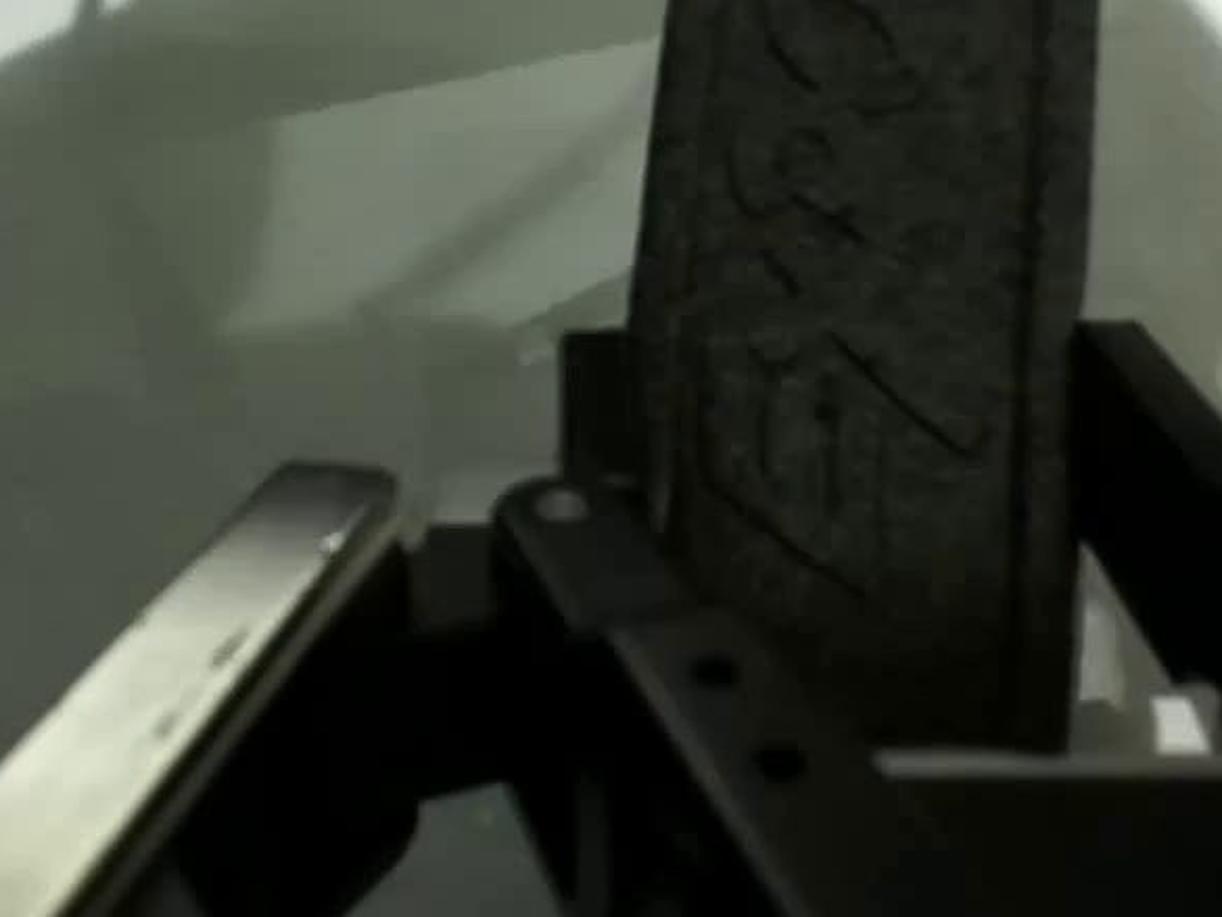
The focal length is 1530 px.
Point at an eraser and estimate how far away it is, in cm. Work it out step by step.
Pixel: (878, 205)
Edges: (636, 249), (1085, 268)
Apparent span = √((1085 − 636)² + (268 − 249)²) = 449 px
Actual span ≈ 4.8 cm
Distance from the camera = focal length × actual span / apparent span = 1530 × 4.8 / 449 = 16.4 cm
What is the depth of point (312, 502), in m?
0.121
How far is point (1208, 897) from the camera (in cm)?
8.6
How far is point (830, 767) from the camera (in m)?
0.087
